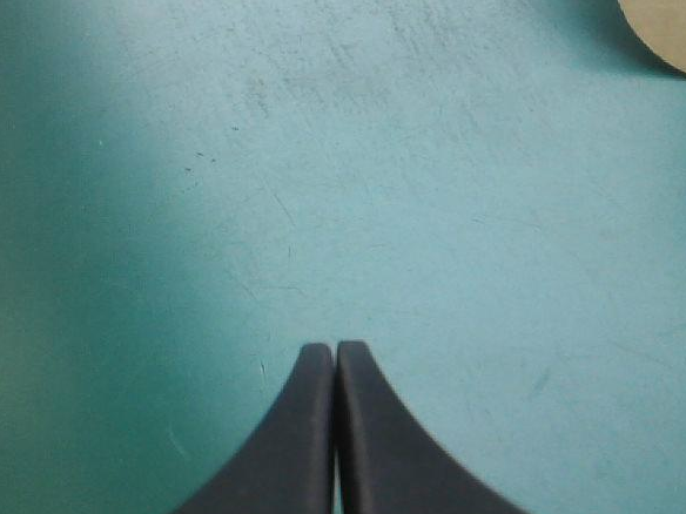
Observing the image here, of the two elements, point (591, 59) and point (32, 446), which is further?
point (591, 59)

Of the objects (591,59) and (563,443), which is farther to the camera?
(591,59)

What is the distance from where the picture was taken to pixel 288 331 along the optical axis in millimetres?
309

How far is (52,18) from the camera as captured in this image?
414 mm

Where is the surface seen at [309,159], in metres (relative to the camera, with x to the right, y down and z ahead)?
(-0.021, -0.062, 0.362)

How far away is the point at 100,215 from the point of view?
34.0 centimetres

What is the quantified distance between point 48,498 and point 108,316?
0.292 feet

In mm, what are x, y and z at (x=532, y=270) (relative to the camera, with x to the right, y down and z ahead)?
(107, 7, 332)

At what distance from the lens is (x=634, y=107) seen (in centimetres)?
39.3

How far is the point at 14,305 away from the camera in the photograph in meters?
0.313

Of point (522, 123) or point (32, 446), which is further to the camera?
point (522, 123)

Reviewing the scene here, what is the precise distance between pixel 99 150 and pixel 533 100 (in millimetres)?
285

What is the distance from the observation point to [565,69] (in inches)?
15.98

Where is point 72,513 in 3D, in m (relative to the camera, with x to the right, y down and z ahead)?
(-0.122, 0.116, 0.267)

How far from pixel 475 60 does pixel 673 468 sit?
0.903ft

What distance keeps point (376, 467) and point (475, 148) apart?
1.054ft

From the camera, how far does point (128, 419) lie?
0.287 m

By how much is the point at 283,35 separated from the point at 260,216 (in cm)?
15.2

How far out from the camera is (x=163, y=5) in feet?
1.388

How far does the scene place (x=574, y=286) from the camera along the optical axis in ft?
1.078

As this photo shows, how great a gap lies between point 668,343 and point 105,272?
1.006 feet
